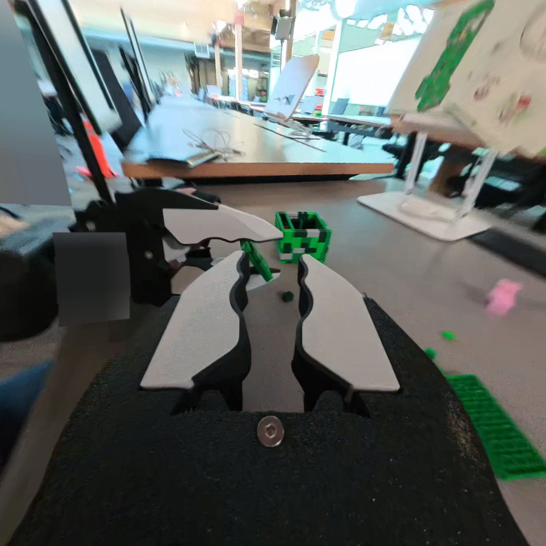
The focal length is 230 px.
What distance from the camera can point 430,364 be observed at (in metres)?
0.068

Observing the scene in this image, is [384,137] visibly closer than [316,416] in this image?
No

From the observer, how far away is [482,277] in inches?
12.48

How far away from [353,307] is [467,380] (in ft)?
0.593

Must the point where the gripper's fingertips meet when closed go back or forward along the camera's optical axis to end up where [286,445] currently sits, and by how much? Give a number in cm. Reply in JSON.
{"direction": "back", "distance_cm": 9.6}

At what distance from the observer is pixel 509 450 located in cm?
15.0

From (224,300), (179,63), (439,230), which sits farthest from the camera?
(179,63)

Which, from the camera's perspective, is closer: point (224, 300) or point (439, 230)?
point (224, 300)

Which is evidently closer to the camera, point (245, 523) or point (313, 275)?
point (245, 523)

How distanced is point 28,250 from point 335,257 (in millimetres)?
309

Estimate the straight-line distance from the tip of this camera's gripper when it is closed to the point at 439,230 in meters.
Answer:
0.424

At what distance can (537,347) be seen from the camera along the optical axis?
0.226 meters

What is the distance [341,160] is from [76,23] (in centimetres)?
63.8

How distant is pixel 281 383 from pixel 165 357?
137 mm

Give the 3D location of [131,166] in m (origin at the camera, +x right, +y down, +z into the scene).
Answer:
(-0.299, -0.225, 0.486)

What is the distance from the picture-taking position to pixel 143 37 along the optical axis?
15.120ft

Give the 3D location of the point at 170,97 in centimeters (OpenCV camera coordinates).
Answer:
(-174.6, -298.7, 389.0)

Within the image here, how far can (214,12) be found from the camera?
4766mm

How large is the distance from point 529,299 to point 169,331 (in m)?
0.413

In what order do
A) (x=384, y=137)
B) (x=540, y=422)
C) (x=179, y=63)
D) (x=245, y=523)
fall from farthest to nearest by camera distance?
1. (x=179, y=63)
2. (x=384, y=137)
3. (x=540, y=422)
4. (x=245, y=523)

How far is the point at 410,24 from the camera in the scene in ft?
12.821

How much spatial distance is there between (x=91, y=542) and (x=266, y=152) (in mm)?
766

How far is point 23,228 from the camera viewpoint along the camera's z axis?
133 millimetres

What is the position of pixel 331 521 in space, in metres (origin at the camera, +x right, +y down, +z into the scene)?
(0.010, 0.041, 0.038)

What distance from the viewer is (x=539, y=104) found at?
277mm

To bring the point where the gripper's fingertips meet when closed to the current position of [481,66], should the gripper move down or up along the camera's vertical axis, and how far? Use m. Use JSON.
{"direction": "up", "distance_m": 0.278}

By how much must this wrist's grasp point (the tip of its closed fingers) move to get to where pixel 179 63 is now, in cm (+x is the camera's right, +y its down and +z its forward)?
(-203.6, -454.9, 485.0)
